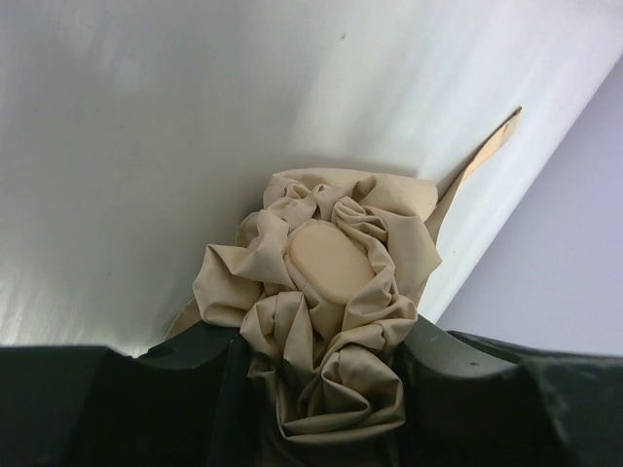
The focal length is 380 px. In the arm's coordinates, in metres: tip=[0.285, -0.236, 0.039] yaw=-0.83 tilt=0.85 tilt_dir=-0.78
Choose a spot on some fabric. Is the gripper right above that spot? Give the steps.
Fabric: pixel (321, 365)
Going straight down, the gripper lands at: (273, 249)
Gap right in the picture ≈ -0.035 m, ignoring height (the point only appears right of the landing spot because of the viewpoint)
Gap up in the picture ≈ 0.036 m, ignoring height (the point only appears below the landing spot because of the viewpoint)
Picture right, in the arm's axes = (cos(yaw), sin(yaw)) = (cos(-0.83), sin(-0.83)) = (0.675, -0.738)
Picture up, in the arm's axes = (-sin(yaw), cos(yaw)) = (0.738, 0.675)
Move = gap right × picture right + gap up × picture up = -0.035 × (0.675, -0.738) + 0.036 × (0.738, 0.675) = (0.003, 0.050) m
Target = tip + move = (0.285, -0.236) + (0.003, 0.050) = (0.288, -0.186) m
Distance to move = √(0.003² + 0.050²) = 0.050 m
Lined up (within 0.02 m)? 0.050 ≥ 0.02, so no
